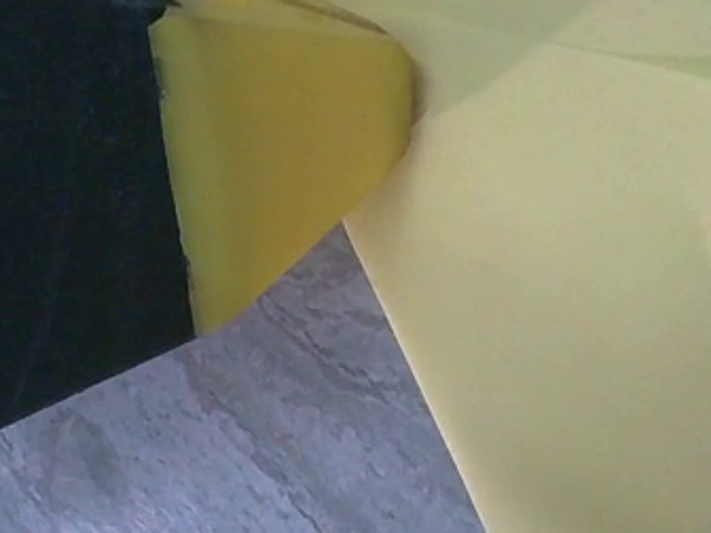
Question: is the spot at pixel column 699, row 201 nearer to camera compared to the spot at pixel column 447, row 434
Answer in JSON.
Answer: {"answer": true}

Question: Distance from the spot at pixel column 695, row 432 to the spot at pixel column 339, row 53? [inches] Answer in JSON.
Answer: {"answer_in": 2.3}

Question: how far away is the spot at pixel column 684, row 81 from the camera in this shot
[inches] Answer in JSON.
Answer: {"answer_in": 3.5}

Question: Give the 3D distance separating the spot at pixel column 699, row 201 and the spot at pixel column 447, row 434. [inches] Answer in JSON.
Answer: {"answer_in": 1.9}

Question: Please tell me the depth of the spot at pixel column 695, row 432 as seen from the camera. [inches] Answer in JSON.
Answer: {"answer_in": 3.8}

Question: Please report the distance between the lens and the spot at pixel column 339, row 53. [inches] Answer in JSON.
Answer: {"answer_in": 3.7}

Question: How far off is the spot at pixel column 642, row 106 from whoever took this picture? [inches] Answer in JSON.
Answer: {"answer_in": 3.7}

